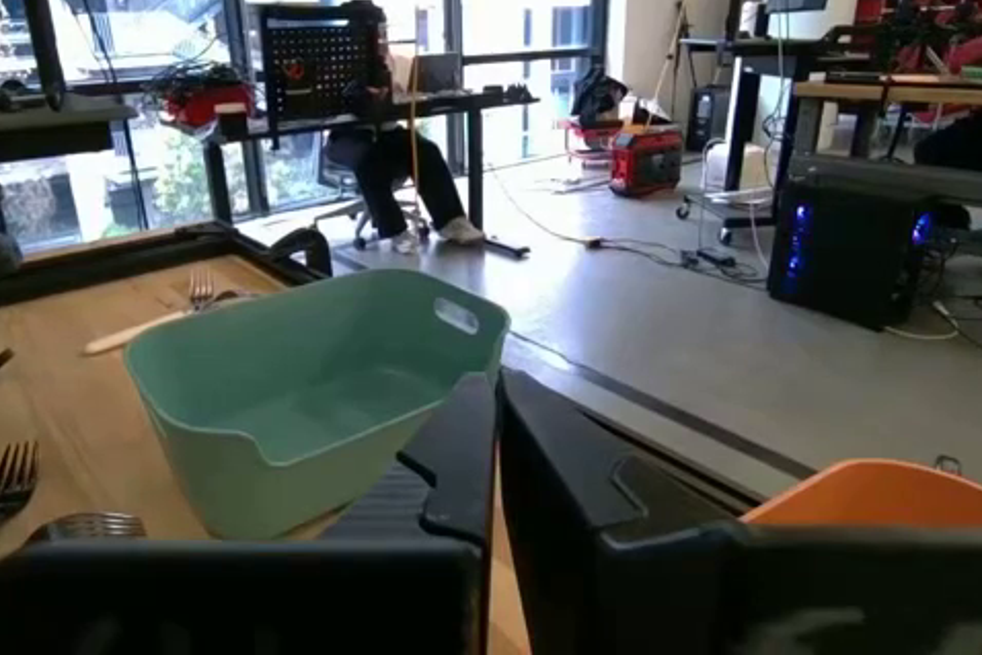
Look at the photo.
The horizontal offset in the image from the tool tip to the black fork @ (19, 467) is 26 cm left.
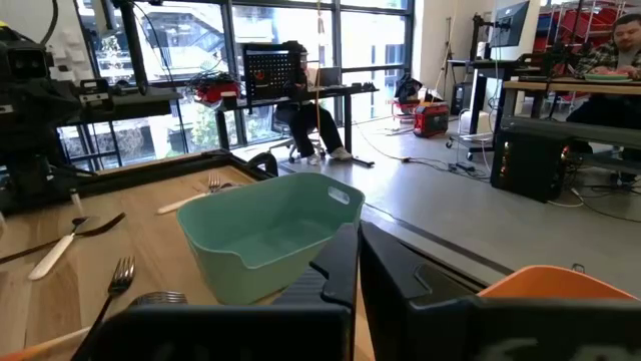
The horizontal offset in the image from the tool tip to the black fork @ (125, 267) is 27 cm left.
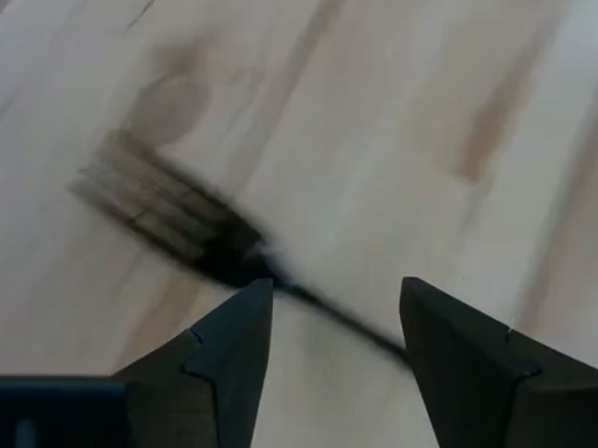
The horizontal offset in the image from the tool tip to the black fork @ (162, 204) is 5 cm left.
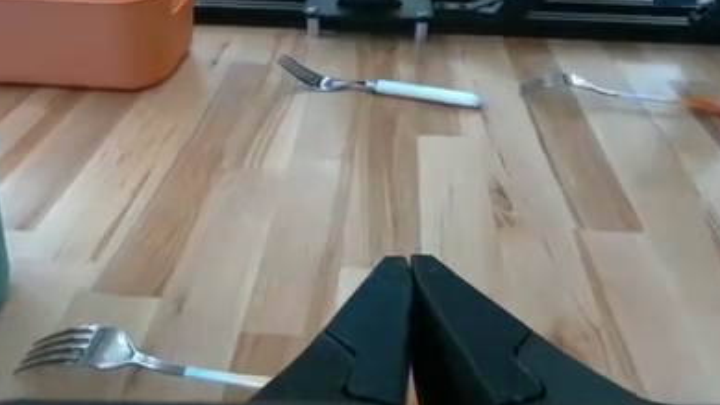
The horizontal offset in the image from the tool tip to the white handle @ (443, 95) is 6 cm right.
